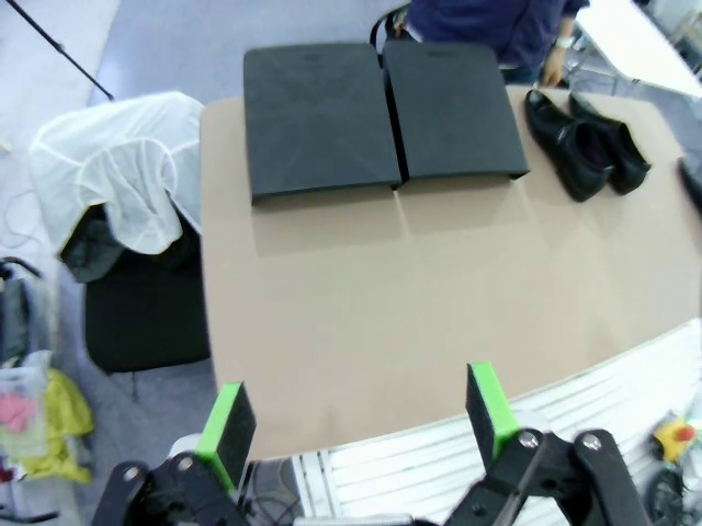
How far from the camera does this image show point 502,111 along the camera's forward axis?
60.7cm

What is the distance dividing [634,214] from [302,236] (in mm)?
673

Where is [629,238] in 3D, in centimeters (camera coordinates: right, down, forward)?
(54.7, -6.2, 66.0)

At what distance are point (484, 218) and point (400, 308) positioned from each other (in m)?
0.214

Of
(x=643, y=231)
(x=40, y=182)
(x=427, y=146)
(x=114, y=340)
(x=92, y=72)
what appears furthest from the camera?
(x=92, y=72)

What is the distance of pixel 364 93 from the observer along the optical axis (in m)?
0.568

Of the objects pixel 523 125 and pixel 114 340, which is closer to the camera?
pixel 523 125

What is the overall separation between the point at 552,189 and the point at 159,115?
2.856 feet

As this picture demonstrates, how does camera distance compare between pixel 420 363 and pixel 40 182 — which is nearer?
pixel 420 363

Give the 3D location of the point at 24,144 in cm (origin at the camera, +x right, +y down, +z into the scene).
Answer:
(-188.5, -72.1, 163.7)

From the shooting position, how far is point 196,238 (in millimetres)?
1073

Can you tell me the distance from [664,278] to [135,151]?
122.7cm

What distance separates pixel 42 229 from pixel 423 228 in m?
1.828

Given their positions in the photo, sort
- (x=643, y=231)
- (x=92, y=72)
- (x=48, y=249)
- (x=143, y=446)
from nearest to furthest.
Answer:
1. (x=643, y=231)
2. (x=143, y=446)
3. (x=48, y=249)
4. (x=92, y=72)

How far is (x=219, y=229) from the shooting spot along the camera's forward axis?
0.571m

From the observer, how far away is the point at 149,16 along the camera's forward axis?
2.081 meters

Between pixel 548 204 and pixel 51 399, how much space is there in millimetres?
1576

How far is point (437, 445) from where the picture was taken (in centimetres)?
62.8

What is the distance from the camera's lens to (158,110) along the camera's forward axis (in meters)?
0.814

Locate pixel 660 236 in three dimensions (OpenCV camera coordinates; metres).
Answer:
(0.661, -0.072, 0.677)

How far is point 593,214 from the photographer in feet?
2.185

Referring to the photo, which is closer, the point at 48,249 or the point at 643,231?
the point at 643,231

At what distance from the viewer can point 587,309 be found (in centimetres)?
59.4
